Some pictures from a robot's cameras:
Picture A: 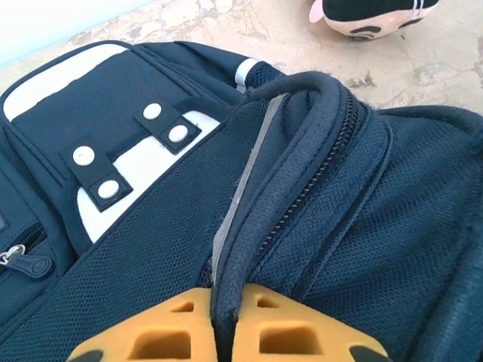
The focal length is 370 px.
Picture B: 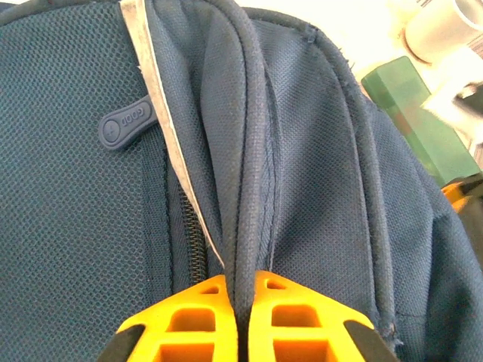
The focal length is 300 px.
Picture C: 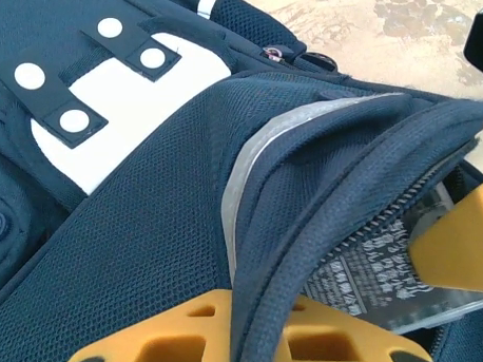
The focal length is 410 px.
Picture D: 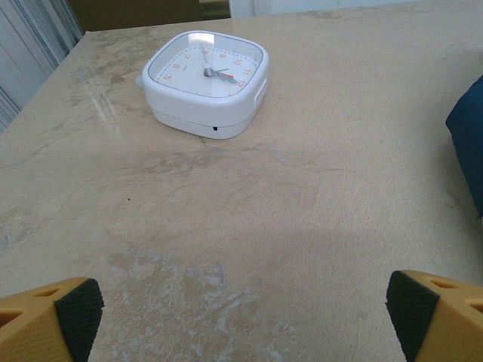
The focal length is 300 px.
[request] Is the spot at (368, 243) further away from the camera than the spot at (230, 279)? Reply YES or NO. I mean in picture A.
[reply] YES
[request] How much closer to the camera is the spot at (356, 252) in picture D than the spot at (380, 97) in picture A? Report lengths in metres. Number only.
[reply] 0.206
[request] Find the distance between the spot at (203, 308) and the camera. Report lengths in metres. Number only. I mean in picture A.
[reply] 0.079
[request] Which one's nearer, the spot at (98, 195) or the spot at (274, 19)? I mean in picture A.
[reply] spot at (98, 195)
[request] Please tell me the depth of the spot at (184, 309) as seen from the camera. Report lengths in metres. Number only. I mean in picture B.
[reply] 0.070
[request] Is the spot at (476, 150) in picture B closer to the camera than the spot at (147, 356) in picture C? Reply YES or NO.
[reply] NO
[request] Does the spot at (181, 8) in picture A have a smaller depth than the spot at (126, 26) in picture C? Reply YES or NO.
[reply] NO
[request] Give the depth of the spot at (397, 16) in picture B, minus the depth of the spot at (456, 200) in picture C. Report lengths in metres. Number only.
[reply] 0.315
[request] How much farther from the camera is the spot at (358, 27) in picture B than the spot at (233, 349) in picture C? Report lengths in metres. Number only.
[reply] 0.342
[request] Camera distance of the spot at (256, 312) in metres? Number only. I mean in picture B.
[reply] 0.068
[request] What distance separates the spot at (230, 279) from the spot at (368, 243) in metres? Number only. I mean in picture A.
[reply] 0.047
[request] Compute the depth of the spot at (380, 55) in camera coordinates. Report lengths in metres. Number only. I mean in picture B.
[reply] 0.406
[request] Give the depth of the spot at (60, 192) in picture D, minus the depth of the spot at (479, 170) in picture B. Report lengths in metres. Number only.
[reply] -0.145
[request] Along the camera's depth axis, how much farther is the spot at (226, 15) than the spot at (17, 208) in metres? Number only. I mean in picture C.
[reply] 0.084
